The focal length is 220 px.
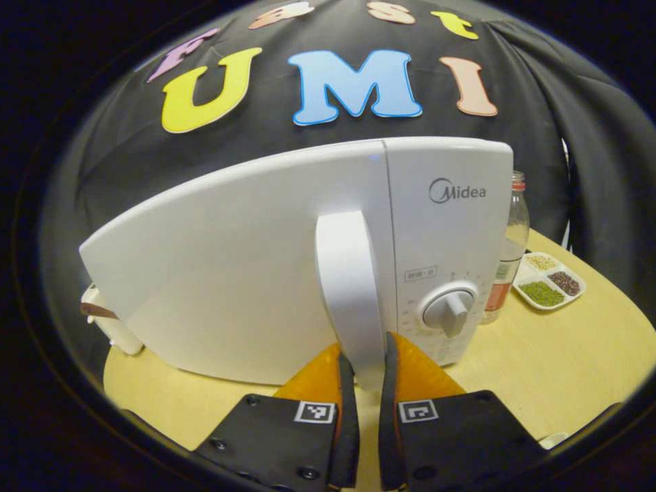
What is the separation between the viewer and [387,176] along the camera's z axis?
93 mm

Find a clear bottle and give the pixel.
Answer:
(508, 252)

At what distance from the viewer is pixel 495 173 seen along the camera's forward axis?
8.7cm

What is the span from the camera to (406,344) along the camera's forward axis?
4.49 inches

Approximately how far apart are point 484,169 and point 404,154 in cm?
4.7

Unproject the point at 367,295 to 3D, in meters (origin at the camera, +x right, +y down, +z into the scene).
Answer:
(0.015, 0.023, 0.084)

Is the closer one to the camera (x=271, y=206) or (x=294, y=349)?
(x=271, y=206)

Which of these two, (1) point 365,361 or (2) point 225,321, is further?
(2) point 225,321

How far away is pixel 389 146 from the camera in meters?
0.087

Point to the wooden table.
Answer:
(546,362)

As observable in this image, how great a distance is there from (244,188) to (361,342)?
103 mm

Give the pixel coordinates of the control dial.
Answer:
[448, 307]

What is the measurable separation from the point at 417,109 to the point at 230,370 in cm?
78.5

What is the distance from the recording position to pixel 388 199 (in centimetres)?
9.8

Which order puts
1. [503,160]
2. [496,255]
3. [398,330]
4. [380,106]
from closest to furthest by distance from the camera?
[503,160] < [496,255] < [398,330] < [380,106]

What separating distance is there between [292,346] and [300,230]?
0.365ft

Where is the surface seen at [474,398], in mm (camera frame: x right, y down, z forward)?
(54, 70, 50)

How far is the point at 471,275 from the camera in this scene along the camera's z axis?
11.7cm

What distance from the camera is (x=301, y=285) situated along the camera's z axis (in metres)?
0.125

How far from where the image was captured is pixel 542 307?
0.201 m

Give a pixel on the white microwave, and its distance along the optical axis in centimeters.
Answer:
[238,266], 12.2 centimeters
